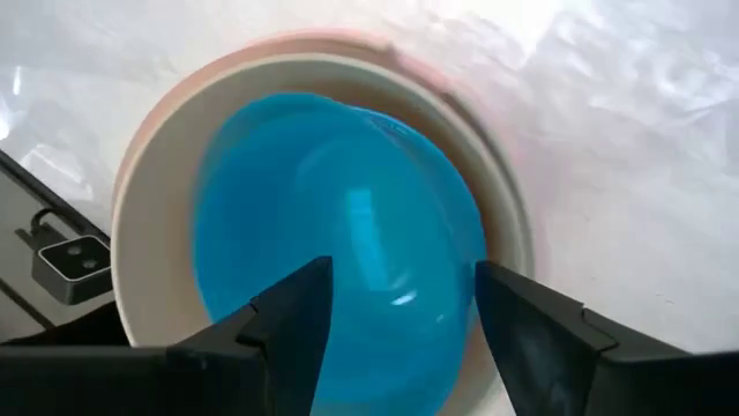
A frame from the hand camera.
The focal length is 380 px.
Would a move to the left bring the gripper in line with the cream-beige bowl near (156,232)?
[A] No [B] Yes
B
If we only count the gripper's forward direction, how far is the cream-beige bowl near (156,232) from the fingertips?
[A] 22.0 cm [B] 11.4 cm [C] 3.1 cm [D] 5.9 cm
D
